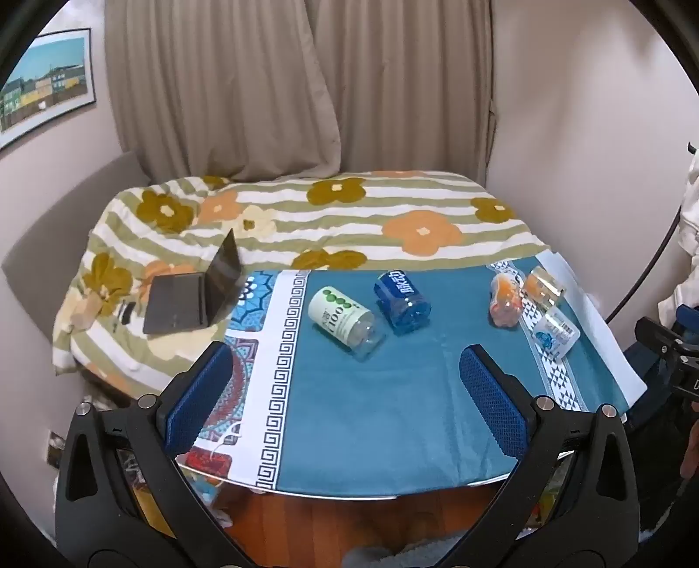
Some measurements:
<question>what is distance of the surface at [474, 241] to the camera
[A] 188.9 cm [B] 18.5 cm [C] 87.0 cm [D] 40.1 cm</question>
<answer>[C] 87.0 cm</answer>
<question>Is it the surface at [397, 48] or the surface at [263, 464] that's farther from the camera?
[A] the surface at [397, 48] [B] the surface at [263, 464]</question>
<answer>[A] the surface at [397, 48]</answer>
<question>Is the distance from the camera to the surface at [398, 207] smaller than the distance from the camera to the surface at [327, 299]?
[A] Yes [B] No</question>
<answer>[B] No</answer>
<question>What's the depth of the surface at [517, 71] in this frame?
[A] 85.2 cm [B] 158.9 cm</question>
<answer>[A] 85.2 cm</answer>
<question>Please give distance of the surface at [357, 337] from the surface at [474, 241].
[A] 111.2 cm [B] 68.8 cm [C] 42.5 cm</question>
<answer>[B] 68.8 cm</answer>
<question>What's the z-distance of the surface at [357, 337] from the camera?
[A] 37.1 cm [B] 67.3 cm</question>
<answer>[A] 37.1 cm</answer>
